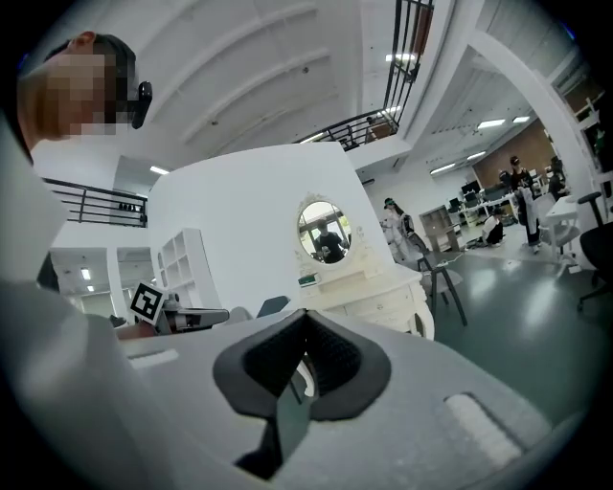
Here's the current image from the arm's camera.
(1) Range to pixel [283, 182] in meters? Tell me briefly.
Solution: About 1.33 m.
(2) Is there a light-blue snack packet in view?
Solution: nope
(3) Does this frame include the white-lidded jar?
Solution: nope
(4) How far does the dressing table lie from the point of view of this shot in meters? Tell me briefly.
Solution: About 0.85 m.
